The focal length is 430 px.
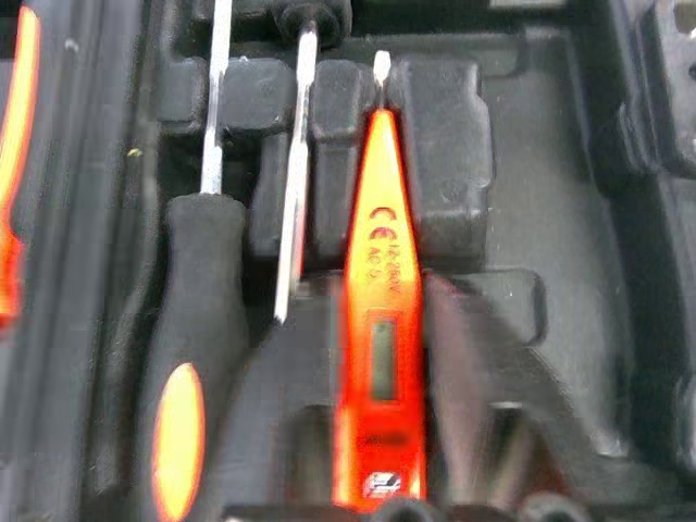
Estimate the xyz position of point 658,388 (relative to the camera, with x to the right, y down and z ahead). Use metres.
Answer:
(0.070, 0.029, 0.095)

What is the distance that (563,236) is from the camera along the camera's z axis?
0.114 meters

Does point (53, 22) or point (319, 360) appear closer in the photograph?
point (319, 360)

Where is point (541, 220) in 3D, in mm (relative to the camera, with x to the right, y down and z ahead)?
(52, -11, 116)

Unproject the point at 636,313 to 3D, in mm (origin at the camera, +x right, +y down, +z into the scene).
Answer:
(71, 13, 105)

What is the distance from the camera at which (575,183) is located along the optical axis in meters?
0.116

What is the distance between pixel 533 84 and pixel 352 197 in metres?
0.065

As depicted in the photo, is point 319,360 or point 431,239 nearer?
point 319,360

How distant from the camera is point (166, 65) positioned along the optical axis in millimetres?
114

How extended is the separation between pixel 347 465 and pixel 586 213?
0.291 feet

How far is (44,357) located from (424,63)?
0.367 feet

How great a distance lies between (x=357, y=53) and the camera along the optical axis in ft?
0.423

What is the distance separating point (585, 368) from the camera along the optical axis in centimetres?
10.8

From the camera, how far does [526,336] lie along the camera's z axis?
110 millimetres

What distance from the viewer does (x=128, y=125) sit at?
0.349 ft

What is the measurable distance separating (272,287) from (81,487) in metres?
0.060

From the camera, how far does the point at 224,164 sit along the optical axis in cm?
11.6

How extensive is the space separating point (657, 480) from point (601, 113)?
9.0 centimetres

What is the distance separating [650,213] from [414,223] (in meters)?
0.056

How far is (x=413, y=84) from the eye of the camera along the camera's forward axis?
105mm

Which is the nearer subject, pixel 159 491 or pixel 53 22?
pixel 159 491
